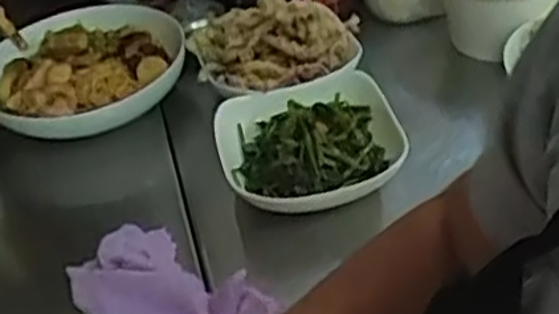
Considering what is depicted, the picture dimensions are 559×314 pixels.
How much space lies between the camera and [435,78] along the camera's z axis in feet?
2.889

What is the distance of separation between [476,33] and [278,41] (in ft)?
0.627

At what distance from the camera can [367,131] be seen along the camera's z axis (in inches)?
28.23

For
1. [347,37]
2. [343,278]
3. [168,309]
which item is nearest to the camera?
[343,278]

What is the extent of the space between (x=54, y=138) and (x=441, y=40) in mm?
417

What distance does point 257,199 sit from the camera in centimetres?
64.0

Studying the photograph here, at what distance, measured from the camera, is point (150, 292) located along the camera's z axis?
60.7 centimetres

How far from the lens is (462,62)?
0.890 m

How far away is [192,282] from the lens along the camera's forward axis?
613 mm

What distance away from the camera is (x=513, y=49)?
757 mm

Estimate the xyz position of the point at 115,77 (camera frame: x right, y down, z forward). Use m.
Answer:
(-0.157, -0.076, 0.805)

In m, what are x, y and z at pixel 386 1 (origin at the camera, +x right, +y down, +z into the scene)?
(0.115, -0.168, 0.895)

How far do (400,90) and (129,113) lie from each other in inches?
10.87

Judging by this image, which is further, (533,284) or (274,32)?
(274,32)

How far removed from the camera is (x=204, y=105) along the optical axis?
783mm

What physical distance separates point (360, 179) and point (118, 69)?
11.05 inches

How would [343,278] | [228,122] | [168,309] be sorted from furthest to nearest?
[228,122] > [168,309] > [343,278]

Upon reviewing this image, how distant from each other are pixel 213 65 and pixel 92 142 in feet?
0.443

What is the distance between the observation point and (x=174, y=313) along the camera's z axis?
0.590 metres

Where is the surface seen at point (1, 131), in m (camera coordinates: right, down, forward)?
(-0.266, -0.024, 0.810)

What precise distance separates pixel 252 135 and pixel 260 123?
13 mm

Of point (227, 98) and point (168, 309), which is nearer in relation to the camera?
point (168, 309)

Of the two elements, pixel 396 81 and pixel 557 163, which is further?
pixel 396 81
